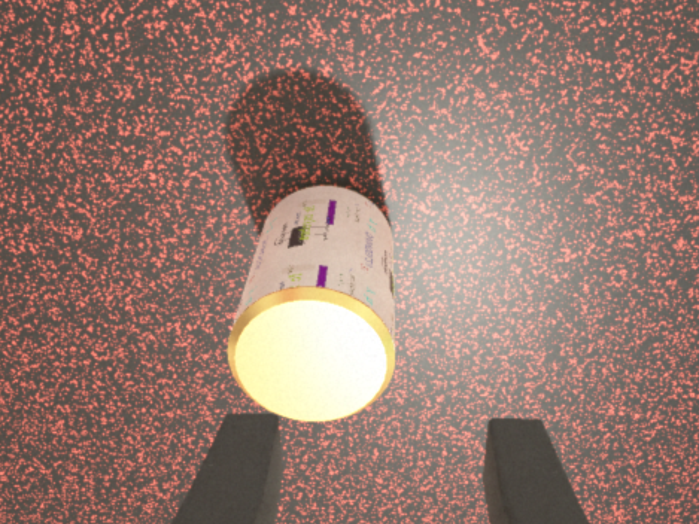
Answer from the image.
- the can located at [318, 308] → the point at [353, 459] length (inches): 8.9
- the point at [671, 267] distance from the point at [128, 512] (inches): 15.9
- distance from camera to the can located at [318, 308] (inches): 12.1
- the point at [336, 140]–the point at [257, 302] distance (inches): 4.5
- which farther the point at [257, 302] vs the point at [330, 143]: point at [330, 143]
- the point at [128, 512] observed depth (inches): 21.2
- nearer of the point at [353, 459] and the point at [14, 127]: point at [14, 127]
